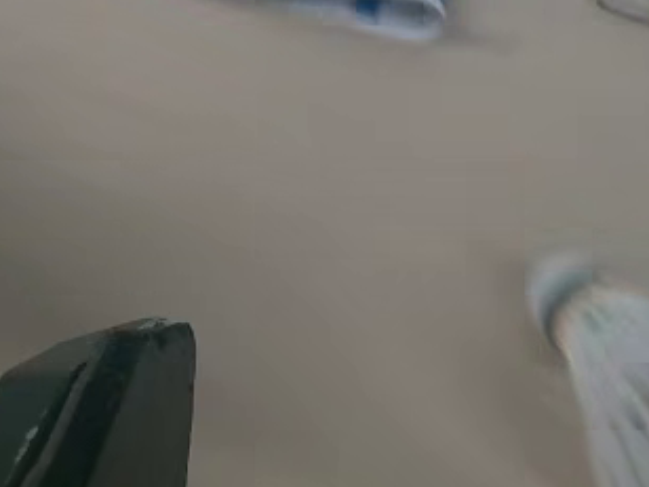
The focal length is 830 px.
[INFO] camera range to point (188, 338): 10.3 cm
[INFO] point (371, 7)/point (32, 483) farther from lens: point (371, 7)
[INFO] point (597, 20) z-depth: 43.9 cm
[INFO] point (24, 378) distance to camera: 7.5 cm
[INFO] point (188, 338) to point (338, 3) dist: 31.0 cm
